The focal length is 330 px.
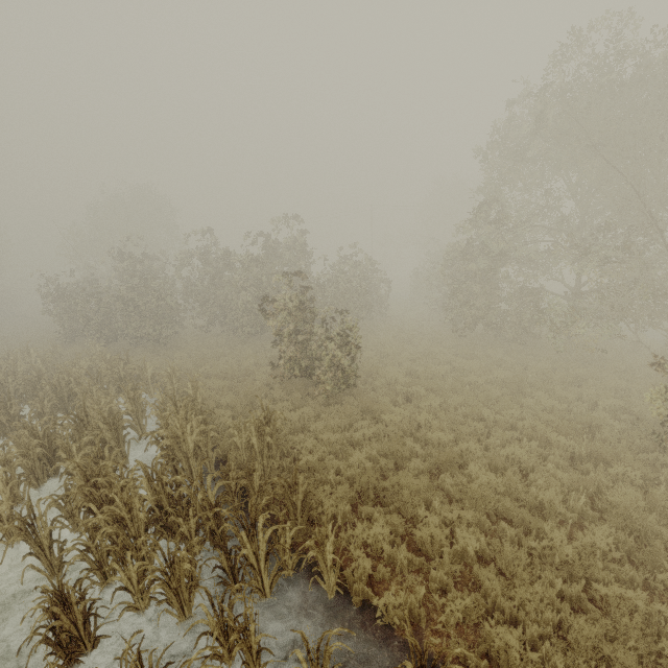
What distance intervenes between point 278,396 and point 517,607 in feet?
27.8

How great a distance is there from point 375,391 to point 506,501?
22.3 feet

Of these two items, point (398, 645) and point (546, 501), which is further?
point (546, 501)

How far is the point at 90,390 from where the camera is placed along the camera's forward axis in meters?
11.1

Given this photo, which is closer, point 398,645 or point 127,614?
point 398,645

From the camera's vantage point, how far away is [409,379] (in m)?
12.6

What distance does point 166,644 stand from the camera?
190 inches

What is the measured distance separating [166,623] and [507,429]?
872 centimetres

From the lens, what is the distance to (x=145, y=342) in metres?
22.5

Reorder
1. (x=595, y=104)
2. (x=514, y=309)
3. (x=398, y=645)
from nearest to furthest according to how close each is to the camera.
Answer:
1. (x=398, y=645)
2. (x=595, y=104)
3. (x=514, y=309)

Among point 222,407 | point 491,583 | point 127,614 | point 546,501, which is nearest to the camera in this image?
point 491,583

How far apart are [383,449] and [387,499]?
61.5 inches

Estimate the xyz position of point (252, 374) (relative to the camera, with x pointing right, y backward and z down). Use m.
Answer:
(-3.75, -15.30, 1.84)

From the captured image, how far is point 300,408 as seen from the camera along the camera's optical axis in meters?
11.2

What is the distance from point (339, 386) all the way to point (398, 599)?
6.82 meters

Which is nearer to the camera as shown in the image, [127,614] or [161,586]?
[161,586]

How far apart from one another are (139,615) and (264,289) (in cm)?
1565

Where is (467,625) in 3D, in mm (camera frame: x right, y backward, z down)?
(1857, -4660, 4070)

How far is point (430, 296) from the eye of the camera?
2473 centimetres

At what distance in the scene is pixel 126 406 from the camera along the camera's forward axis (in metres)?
10.1

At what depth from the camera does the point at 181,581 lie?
15.9 ft

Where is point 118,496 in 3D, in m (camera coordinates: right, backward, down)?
(-3.89, -6.03, 2.93)
